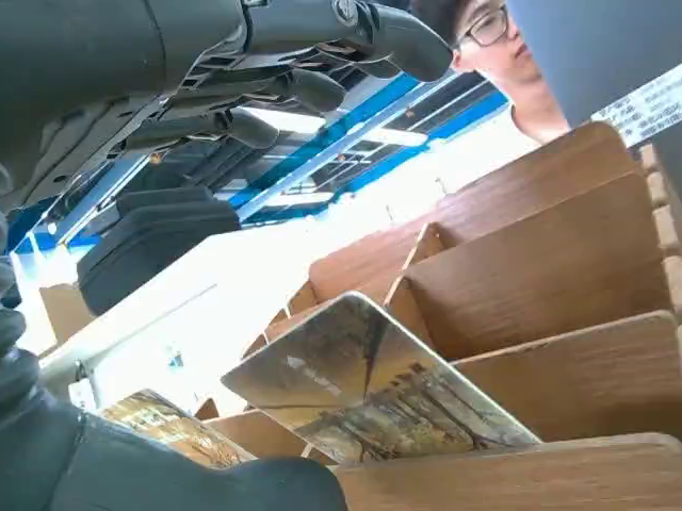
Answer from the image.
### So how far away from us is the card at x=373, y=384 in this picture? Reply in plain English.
The card at x=373, y=384 sits 0.092 m from the camera.

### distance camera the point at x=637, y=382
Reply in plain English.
From the viewpoint of this photo, the point at x=637, y=382 is 0.099 m away.

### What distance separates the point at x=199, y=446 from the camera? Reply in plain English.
From where the picture was taken, the point at x=199, y=446 is about 0.143 m away.

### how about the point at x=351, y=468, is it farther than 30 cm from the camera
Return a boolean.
False

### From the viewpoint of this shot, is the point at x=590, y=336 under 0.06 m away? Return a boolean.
False

